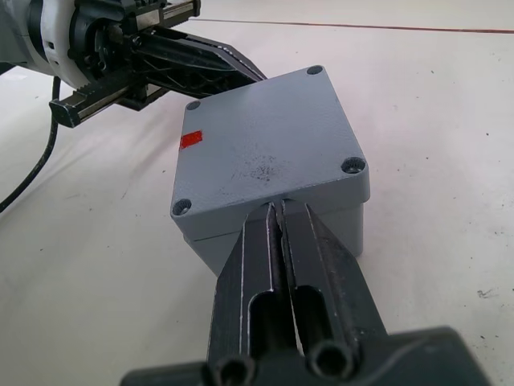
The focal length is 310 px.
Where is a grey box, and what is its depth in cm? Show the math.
Position in the image: (279, 141)
Opposite edges: (175, 183), (363, 157)
Size in pixels = √((363 - 175)² + (183 - 157)²) = 190 px
True size ≈ 6.7 cm
Distance from the camera = focal length · true size / size in pixels = 310 · 6.7 / 190 = 10.9 cm
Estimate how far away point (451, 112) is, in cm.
18.7
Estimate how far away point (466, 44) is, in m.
0.23
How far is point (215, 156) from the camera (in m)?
0.12
